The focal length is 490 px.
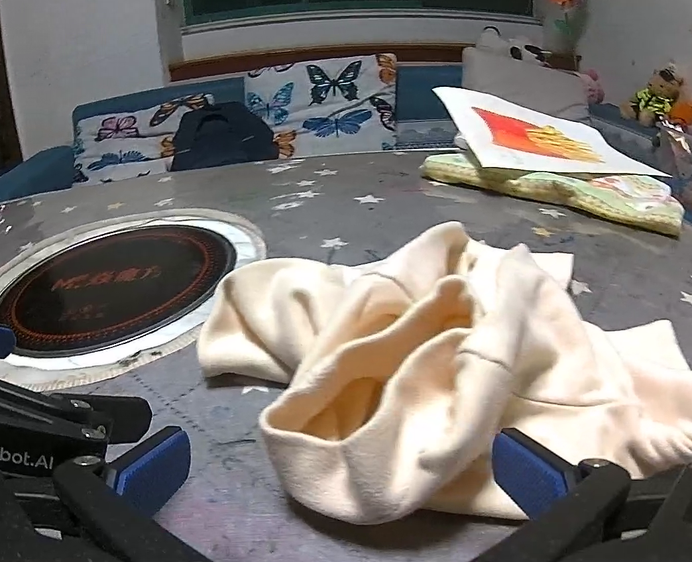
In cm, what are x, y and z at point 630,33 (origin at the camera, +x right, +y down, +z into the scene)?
(129.4, -115.6, 178.1)

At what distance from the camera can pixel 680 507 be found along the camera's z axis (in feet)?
0.200

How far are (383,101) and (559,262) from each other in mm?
1656

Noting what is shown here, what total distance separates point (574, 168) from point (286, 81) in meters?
1.531

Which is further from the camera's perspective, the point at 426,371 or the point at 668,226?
the point at 668,226

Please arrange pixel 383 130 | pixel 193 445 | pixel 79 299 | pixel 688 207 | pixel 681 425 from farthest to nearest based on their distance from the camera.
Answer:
pixel 383 130
pixel 688 207
pixel 79 299
pixel 193 445
pixel 681 425

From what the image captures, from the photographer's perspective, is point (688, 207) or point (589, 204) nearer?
point (589, 204)

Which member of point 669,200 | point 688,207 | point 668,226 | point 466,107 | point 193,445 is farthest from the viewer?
point 688,207

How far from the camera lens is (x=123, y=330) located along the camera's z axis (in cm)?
32.8

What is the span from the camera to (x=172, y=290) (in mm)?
379

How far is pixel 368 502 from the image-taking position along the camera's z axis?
0.538 feet

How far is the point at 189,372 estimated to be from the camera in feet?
0.913

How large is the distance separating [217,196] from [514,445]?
1.688 feet

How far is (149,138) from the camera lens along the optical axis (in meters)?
1.781

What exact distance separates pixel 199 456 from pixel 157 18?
2202mm

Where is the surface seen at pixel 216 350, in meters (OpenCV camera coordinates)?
(-0.071, 0.038, 0.264)

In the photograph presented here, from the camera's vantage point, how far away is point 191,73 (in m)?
2.138

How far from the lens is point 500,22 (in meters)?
2.503

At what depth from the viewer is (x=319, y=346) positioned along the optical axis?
0.220 metres

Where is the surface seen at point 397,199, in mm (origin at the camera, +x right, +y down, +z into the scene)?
(55, -87, 523)

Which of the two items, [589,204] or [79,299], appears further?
[589,204]

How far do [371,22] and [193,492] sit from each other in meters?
2.649

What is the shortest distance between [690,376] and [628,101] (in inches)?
87.00
